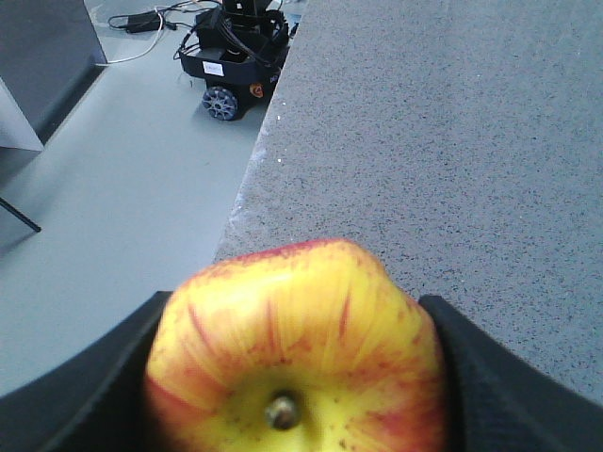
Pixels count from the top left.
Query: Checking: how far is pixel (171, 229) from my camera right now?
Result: About 1628mm.
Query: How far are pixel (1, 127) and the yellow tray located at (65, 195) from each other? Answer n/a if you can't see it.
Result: n/a
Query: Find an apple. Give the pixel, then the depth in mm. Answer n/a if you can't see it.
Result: (293, 330), 86mm
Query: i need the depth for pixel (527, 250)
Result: About 495mm.
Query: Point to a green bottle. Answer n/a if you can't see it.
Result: n/a
